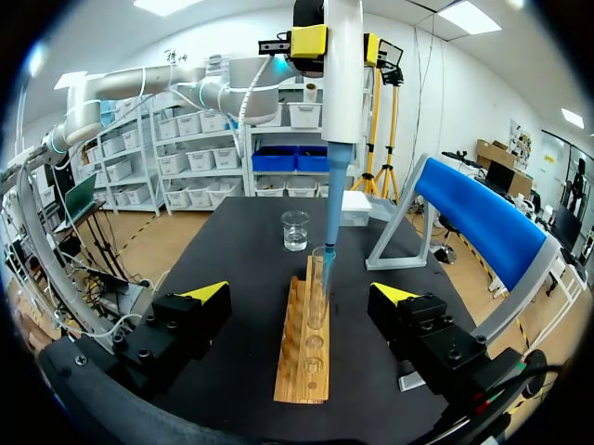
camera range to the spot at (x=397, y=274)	40.1 cm
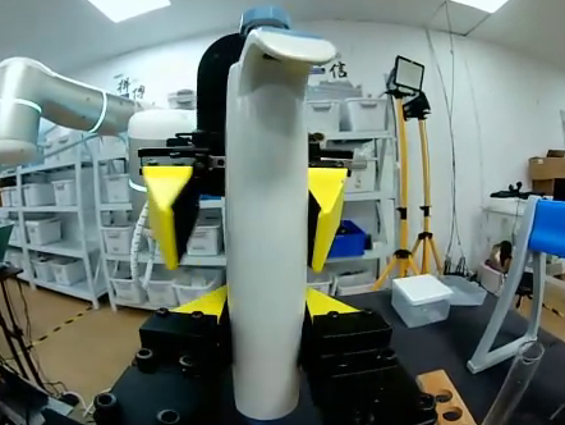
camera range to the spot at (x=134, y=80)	227.1 cm
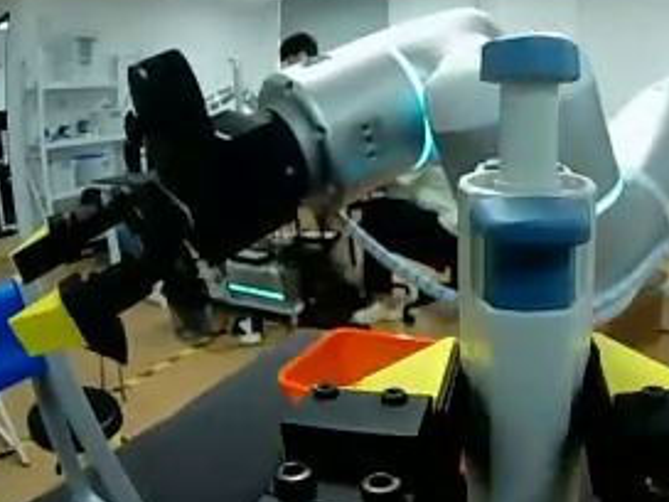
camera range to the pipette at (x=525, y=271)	8.4 cm
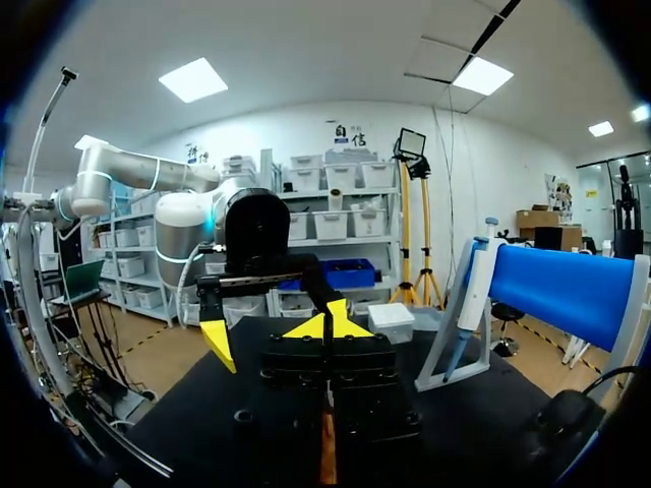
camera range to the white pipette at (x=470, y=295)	21.5 cm
